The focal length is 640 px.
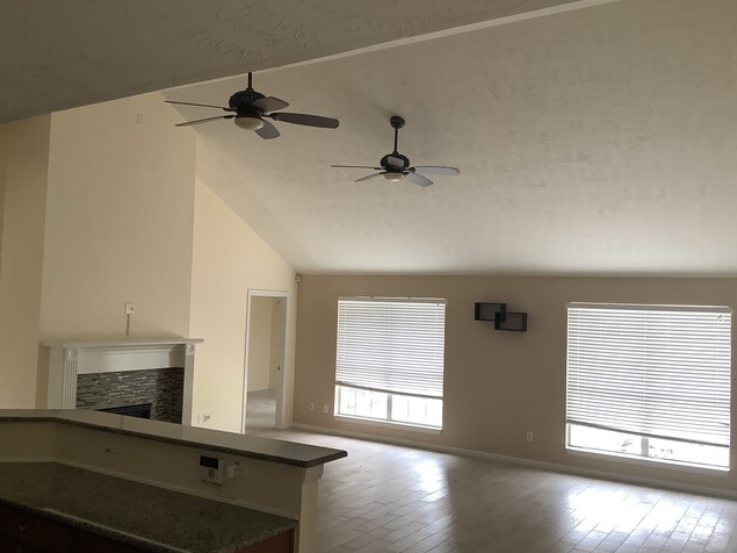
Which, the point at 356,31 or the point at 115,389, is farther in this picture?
the point at 115,389

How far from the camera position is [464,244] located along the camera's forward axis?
7705 millimetres

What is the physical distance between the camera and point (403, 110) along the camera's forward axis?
5850mm

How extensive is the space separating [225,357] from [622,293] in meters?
5.02

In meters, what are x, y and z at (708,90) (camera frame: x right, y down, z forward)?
(2.46, -1.35, 4.64)

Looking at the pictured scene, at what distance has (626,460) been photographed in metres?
7.16

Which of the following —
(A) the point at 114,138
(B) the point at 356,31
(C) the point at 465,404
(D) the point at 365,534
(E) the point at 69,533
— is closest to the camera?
(B) the point at 356,31

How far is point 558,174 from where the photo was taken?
6.00 metres

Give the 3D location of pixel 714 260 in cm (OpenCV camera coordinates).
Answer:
(351, -16, 651)

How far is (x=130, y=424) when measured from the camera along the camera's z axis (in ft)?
10.2

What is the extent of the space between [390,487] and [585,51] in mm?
4501

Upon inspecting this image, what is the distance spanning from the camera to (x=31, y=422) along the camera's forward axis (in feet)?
10.7

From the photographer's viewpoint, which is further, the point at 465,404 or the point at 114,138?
the point at 465,404

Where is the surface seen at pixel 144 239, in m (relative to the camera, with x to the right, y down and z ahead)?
(-2.36, -0.38, 6.78)

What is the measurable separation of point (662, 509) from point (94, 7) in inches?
246

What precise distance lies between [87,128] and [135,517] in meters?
4.82

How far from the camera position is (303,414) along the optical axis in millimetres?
9792

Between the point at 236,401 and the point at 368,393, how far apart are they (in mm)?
1891

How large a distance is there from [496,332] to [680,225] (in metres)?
2.67

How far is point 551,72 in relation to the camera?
16.1 feet

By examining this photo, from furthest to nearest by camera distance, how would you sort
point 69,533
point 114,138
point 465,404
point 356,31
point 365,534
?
point 465,404 > point 114,138 > point 365,534 > point 69,533 > point 356,31

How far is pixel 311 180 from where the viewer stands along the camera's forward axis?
746 centimetres

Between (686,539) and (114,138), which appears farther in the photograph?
(114,138)
